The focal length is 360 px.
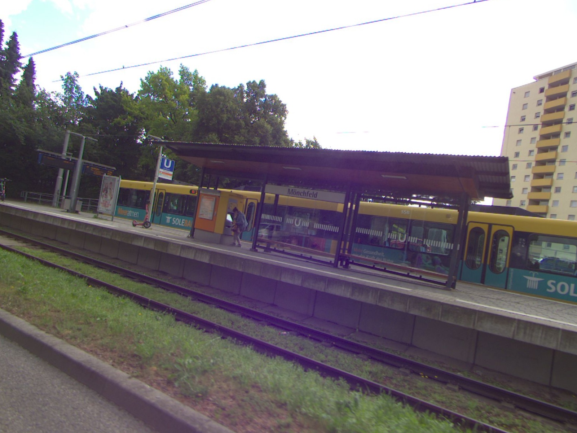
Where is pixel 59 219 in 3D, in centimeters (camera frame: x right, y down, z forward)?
(-900, 12, 1466)

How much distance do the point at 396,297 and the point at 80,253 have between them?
466 inches

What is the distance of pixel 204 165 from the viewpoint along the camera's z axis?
1422 centimetres

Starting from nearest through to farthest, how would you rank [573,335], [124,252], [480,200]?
[573,335], [480,200], [124,252]

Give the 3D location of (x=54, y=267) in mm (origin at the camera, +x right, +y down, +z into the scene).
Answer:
(-6188, 1307, 9856)

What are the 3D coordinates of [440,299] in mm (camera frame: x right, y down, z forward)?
(2832, 1493, 6428)

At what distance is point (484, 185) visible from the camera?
868cm

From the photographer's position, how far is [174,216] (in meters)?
21.2

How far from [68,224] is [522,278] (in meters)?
16.4

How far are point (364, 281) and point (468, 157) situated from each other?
11.0ft

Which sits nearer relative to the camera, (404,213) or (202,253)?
(202,253)

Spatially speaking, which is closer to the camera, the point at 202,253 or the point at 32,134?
the point at 202,253

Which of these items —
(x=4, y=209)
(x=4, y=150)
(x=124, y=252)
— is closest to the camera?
(x=124, y=252)

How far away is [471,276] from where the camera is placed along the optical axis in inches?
468

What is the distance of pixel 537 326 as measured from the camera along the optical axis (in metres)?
5.42

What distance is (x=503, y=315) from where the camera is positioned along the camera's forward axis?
5.75 metres

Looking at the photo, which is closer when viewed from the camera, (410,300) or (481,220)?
(410,300)

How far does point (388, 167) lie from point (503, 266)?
5.92 metres

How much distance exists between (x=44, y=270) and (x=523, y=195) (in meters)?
89.8

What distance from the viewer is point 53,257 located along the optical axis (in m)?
11.8

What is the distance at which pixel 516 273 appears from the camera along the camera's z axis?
1114 cm

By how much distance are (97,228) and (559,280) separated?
605 inches

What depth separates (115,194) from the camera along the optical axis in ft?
60.8
